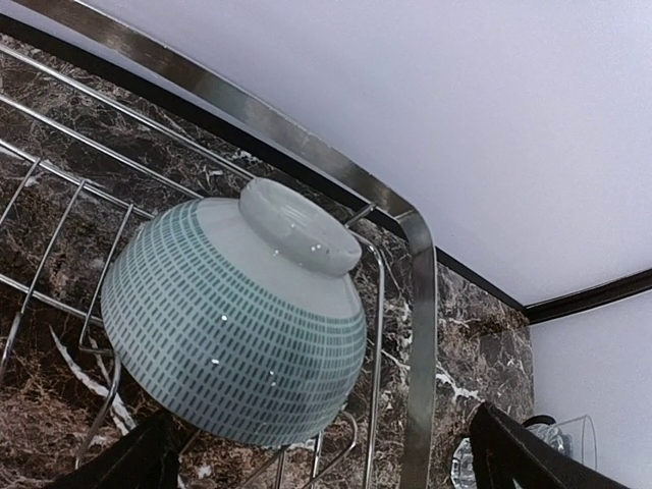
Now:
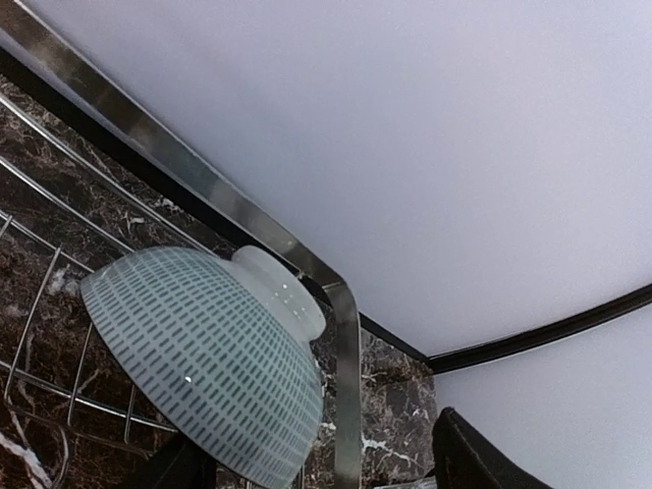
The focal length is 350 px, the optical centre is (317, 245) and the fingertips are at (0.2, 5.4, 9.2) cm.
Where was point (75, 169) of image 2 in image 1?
[151, 133]
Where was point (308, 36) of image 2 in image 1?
out of view
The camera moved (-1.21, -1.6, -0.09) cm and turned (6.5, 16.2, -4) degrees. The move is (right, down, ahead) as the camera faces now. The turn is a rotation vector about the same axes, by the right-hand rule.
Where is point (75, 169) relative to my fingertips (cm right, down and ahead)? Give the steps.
Match in image 1: (151, 133)
Lens distortion: too large to triangulate
Depth by eye: about 18.1 cm
Right of the camera: about -15.3 cm
Down from the camera: about -4.8 cm
From the fingertips = (right, down, depth) - fingertips = (-15.3, -4.8, 18.1) - (0.2, 5.4, 9.2) = (-15.5, -10.2, 8.9) cm
Between the fingers? no
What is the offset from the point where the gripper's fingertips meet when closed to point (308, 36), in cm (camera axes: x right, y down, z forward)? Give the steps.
Match in image 1: out of view, so can't triangulate
Depth by eye: about 18.1 cm
Right of the camera: about -0.5 cm
Down from the camera: about -12.3 cm
From the fingertips = (right, down, depth) - fingertips = (-0.5, -12.3, 18.1) - (0.2, 5.4, 9.2) = (-0.7, -17.7, 8.9) cm
Between the fingers? no
